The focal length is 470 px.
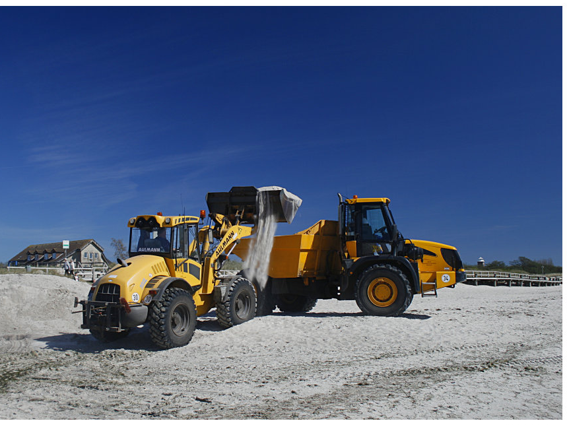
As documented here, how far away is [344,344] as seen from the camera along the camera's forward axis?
9.67 m

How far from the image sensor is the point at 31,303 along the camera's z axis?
14.3 m

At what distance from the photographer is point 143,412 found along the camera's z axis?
5.72 meters

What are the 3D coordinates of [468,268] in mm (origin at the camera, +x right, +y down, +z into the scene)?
(17543, 5293, 45230)

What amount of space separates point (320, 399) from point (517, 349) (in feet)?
16.2

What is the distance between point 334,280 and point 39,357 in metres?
7.90

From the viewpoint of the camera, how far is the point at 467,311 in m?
14.8

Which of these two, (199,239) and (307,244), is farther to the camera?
(307,244)

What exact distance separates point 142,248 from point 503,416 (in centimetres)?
732

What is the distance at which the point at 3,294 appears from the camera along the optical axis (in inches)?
573

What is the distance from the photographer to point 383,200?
13.1 m

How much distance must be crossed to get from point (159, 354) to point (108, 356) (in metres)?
0.93

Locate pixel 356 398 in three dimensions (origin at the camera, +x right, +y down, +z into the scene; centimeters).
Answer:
(96, 243, 620)

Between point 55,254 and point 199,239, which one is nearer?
point 199,239

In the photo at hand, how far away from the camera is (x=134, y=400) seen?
6211 millimetres

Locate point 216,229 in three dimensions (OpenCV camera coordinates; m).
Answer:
(-1.67, 0.44, 11.77)

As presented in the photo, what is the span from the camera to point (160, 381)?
7.11m

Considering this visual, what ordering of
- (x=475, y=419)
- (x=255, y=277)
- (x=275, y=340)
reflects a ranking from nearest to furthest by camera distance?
1. (x=475, y=419)
2. (x=275, y=340)
3. (x=255, y=277)

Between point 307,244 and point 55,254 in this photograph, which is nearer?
point 307,244

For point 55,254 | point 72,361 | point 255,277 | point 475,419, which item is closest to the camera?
point 475,419

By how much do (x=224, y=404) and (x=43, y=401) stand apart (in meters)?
2.44

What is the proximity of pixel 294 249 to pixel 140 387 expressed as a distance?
6.89 meters

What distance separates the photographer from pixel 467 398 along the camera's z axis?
6.17 metres
